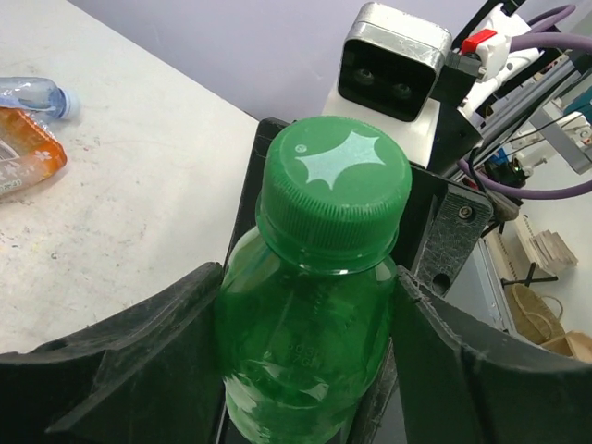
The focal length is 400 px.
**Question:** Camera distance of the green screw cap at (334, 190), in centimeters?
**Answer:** The depth is 9.1 cm.

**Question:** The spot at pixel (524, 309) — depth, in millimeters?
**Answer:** Depth: 2131 mm.

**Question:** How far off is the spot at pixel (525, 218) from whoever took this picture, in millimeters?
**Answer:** 2649 mm.

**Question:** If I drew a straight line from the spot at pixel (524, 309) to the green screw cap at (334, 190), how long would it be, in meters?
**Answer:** About 2.447 m apart.

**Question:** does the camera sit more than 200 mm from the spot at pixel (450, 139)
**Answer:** Yep

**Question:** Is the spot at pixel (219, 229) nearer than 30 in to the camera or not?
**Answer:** Yep

